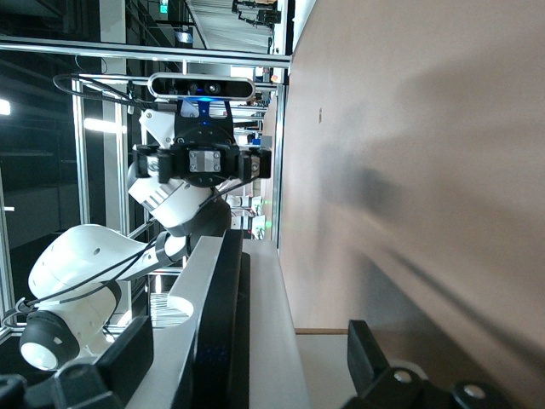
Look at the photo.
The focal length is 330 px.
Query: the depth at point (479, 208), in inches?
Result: 7.8 inches, roughly.
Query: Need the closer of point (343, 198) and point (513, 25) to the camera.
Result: Point (513, 25) is in front.
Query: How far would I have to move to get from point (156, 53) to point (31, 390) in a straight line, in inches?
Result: Estimated: 51.2 inches.
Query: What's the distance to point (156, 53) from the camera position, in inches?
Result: 47.0 inches from the camera.
